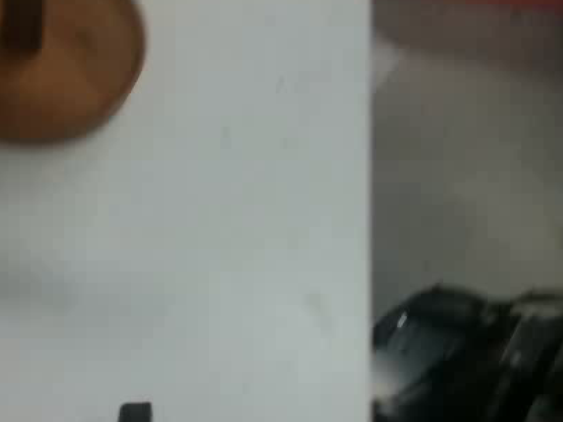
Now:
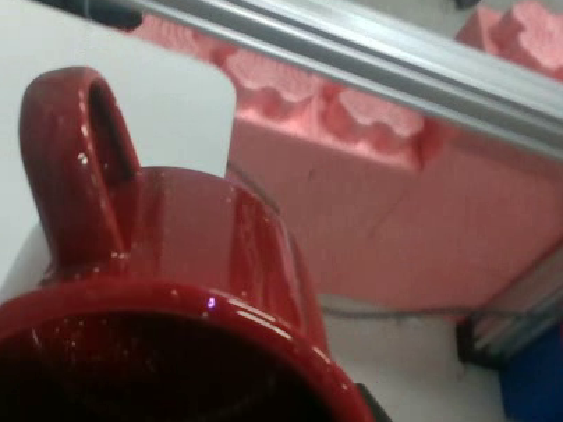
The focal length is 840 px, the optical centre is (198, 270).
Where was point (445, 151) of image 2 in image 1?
out of view
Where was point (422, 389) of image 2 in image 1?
[540, 76]
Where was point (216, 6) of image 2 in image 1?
out of view
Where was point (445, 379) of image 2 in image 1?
[561, 66]
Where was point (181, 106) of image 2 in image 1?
out of view
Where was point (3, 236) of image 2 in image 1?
out of view
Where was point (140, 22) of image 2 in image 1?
out of view
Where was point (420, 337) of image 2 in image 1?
[533, 30]
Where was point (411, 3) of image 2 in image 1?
out of view
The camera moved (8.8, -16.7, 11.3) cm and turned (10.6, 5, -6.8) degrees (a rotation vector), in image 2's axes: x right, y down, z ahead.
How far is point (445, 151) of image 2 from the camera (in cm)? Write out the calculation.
In image 1: out of view, so can't triangulate
Estimated depth: about 101.2 cm
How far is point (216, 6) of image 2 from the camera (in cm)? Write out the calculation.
In image 1: out of view, so can't triangulate
Estimated depth: about 83.5 cm
